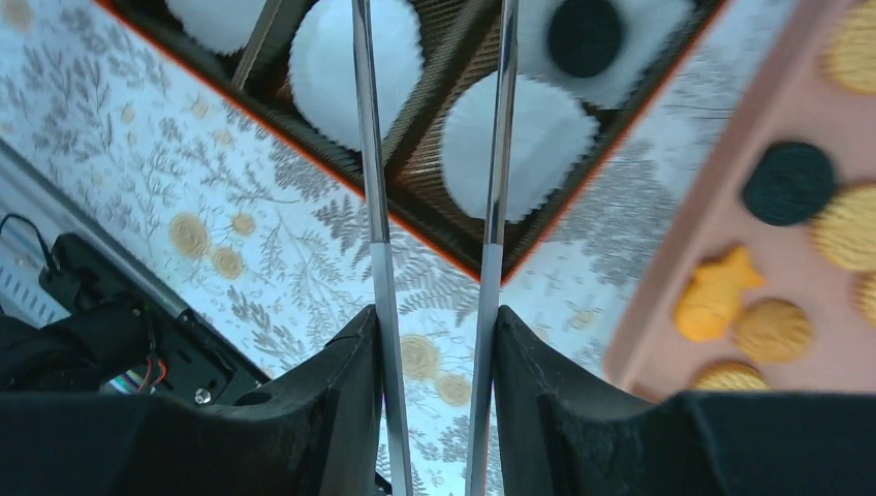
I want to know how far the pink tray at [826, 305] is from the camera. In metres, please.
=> Around 0.264 m.
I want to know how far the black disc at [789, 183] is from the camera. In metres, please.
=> Around 0.241 m.
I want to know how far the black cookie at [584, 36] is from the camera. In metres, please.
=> Around 0.258 m.
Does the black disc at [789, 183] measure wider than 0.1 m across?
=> no
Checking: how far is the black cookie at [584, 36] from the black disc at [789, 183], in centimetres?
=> Roughly 13.9 cm in a straight line.
